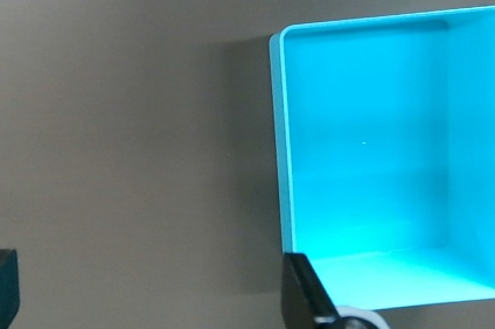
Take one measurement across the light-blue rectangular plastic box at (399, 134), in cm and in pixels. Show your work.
True span ≈ 32.5 cm
Endpoints: (392, 17), (410, 306)
Span in the image = √((410 - 392)² + (306 - 17)²) = 290 px
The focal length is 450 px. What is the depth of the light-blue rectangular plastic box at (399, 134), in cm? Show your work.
Distance = focal length × true span / span in the image = 450 × 32.5 / 290 = 50.4 cm
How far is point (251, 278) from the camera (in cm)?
58.9
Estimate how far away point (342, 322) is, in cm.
10.7
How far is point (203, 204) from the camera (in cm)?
57.5
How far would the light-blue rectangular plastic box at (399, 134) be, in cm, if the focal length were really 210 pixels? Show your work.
Distance = focal length × true span / span in the image = 210 × 32.5 / 290 = 23.5 cm
